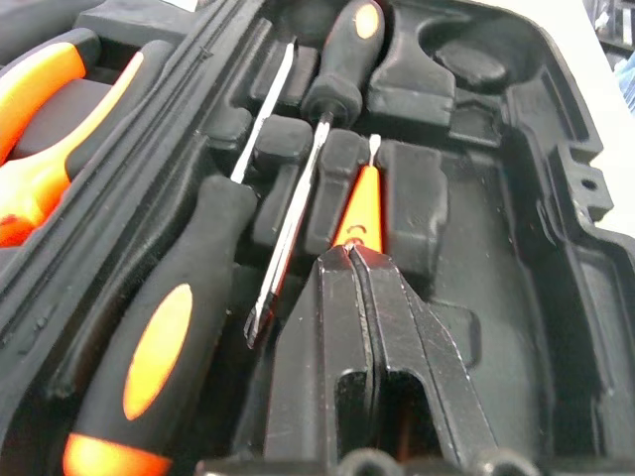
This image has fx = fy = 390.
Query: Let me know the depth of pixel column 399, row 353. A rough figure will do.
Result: ~6 centimeters
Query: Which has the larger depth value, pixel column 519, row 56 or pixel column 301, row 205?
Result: Pixel column 519, row 56
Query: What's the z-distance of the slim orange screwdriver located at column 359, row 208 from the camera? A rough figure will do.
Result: ~12 centimeters
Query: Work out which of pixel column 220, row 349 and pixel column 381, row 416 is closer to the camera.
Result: Pixel column 381, row 416
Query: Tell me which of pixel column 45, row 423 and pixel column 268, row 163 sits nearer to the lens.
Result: Pixel column 45, row 423
